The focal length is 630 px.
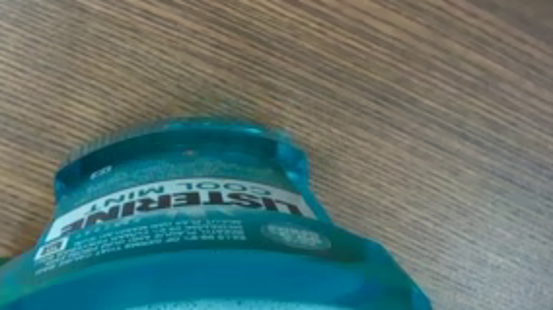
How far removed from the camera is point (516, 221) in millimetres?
243

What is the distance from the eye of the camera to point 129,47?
0.677ft

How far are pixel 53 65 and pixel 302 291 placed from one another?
0.478 feet

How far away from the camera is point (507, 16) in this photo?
226mm

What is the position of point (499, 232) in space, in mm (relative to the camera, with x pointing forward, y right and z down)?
(243, 79, 29)

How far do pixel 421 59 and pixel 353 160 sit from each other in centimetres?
4.0

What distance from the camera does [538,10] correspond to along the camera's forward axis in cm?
22.7

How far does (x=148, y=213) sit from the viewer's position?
0.11m

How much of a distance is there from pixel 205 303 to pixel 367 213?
0.15m

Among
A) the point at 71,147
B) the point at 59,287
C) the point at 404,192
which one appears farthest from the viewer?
the point at 404,192

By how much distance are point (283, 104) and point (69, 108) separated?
0.238 ft

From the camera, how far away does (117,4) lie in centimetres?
20.3

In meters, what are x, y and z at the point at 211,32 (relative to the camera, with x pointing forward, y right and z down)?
(0.210, -0.022, -0.040)

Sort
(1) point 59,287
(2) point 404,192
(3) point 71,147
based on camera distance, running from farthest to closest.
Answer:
(2) point 404,192
(3) point 71,147
(1) point 59,287

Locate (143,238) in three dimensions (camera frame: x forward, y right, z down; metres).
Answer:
(0.100, -0.022, 0.014)

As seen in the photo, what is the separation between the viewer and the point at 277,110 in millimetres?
219

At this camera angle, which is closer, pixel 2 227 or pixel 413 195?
pixel 2 227

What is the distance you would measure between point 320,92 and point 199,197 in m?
0.11

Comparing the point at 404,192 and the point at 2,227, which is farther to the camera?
the point at 404,192

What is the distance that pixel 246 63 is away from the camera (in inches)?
8.43

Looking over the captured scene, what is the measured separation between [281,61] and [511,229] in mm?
105

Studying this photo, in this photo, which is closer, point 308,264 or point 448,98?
point 308,264

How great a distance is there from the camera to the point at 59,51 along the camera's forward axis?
0.20 meters
